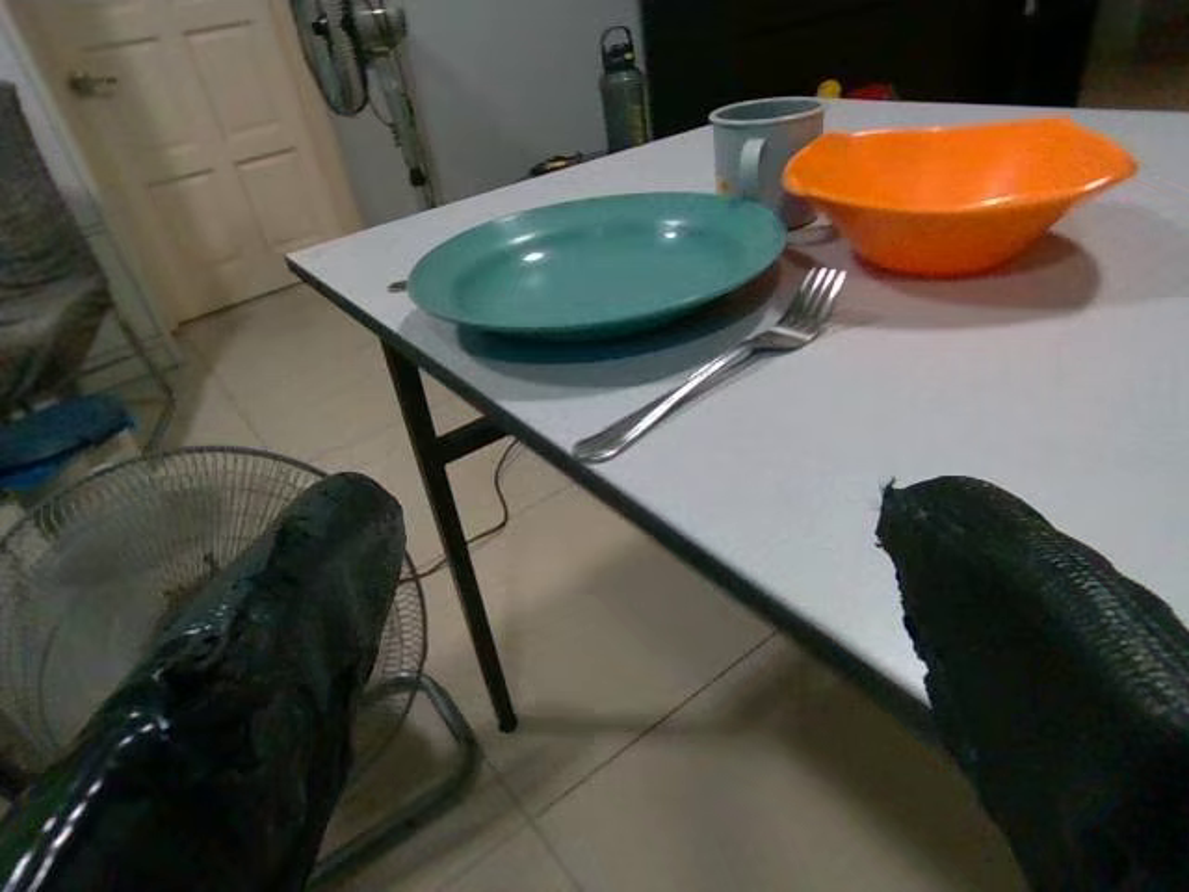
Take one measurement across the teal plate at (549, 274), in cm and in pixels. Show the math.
Real size ~ 22.3 cm
Edges: (409, 293), (785, 243)
Apparent size = sqrt((785 - 409)**2 + (293 - 243)**2) = 379 px
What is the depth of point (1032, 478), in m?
0.286
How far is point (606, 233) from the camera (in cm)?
54.0
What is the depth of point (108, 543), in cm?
79.2
